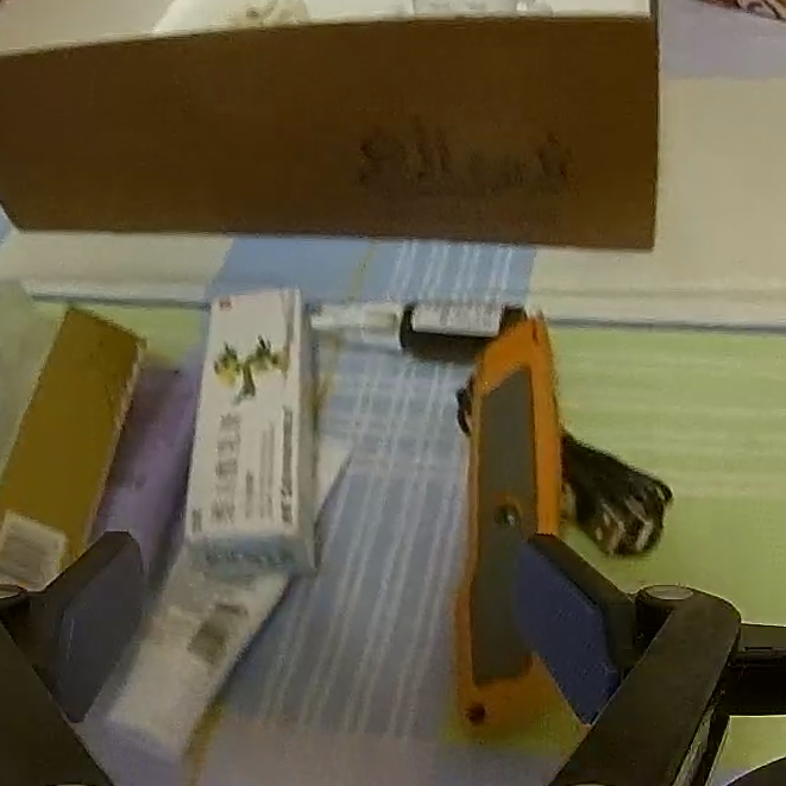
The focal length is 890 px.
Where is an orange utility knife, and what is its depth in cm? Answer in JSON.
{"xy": [507, 687], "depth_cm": 24.5}
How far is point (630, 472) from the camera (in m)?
0.28
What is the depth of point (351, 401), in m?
0.36
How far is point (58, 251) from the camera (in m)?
0.46
